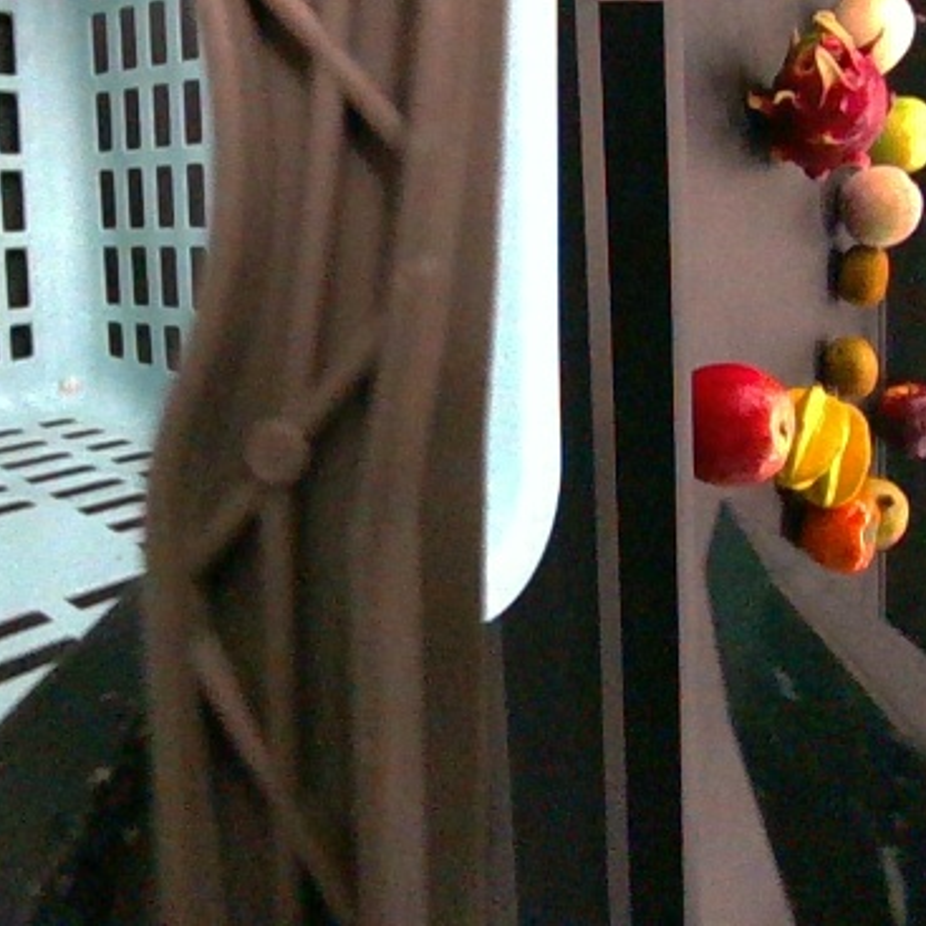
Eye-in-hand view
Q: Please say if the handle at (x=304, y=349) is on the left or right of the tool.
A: left
